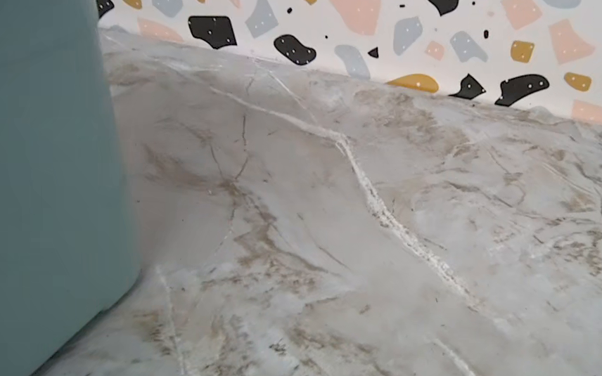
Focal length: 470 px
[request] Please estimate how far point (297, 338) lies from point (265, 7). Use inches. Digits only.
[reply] 15.5
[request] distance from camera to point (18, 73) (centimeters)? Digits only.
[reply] 18.6
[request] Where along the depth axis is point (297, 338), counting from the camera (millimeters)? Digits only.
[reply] 236
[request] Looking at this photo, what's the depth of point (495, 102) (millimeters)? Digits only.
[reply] 471
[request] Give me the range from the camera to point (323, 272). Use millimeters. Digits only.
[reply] 271
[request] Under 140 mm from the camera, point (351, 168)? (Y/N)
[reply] N.
